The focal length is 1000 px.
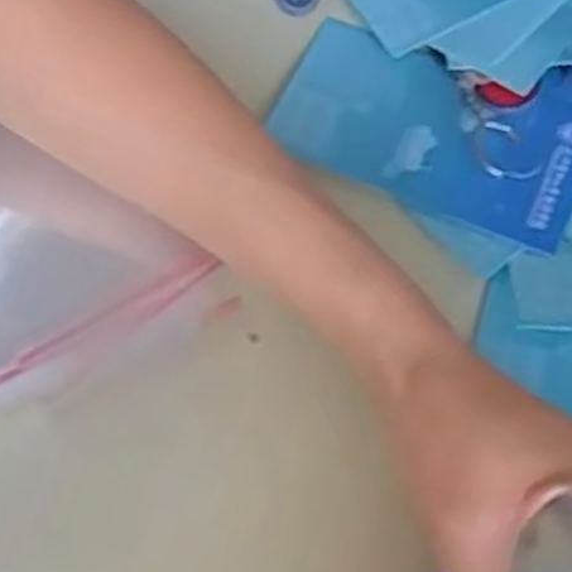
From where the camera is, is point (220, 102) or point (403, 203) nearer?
point (220, 102)

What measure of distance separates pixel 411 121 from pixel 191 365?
0.495 feet

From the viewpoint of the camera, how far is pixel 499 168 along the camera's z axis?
44.1 centimetres

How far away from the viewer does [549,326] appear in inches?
16.08

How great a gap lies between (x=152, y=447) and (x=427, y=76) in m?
0.21

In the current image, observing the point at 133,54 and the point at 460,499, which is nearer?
the point at 460,499

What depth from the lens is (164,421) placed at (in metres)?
0.40

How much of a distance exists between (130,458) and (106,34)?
0.543ft

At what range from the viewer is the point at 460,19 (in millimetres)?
470

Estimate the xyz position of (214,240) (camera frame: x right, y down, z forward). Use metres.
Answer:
(-0.028, -0.018, 0.383)

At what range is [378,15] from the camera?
47.3cm

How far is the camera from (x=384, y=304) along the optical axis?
345 mm

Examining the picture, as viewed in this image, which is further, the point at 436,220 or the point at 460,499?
the point at 436,220

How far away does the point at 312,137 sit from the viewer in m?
0.45

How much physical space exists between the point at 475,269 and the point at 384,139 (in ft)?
0.24

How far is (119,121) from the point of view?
0.36 m

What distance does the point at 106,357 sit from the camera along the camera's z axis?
15.82 inches

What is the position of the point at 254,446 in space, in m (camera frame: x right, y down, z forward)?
(-0.013, 0.063, 0.397)

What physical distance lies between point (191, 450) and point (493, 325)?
0.13 m

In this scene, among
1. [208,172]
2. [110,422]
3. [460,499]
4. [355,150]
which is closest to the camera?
[460,499]

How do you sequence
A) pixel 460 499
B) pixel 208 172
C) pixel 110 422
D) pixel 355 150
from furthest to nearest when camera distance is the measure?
1. pixel 355 150
2. pixel 110 422
3. pixel 208 172
4. pixel 460 499

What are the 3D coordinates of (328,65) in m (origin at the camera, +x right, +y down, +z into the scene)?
(0.020, -0.104, 0.467)

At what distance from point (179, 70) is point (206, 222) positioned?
0.191ft
